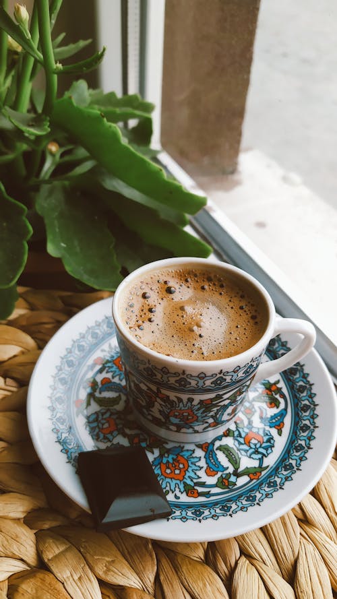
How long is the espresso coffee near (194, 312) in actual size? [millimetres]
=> Best guess, 61 millimetres.
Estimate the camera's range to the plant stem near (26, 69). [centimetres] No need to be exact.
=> Maybe 35 centimetres.
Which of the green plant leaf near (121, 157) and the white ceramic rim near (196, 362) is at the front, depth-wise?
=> Pretty sure it's the white ceramic rim.
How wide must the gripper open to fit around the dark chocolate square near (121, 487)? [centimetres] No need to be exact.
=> Probably around 3 centimetres.
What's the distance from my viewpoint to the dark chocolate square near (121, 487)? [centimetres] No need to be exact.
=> Its depth is about 28 centimetres.
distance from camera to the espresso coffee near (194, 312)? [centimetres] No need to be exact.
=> About 31 centimetres.
